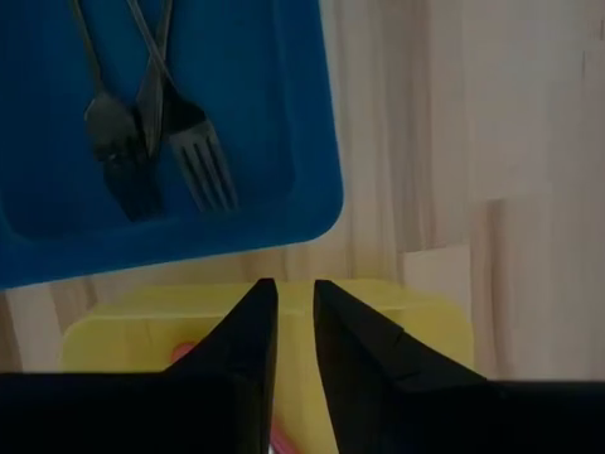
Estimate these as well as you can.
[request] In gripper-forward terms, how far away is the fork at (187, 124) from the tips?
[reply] The fork at (187, 124): 0.132 meters.
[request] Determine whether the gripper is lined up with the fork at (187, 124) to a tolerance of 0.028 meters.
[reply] No.
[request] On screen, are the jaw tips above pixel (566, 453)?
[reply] Yes.
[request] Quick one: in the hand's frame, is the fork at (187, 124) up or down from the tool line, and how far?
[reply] It's 0.034 meters up in the gripper's frame.
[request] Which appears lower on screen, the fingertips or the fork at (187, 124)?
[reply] The fingertips are lower in the shot.
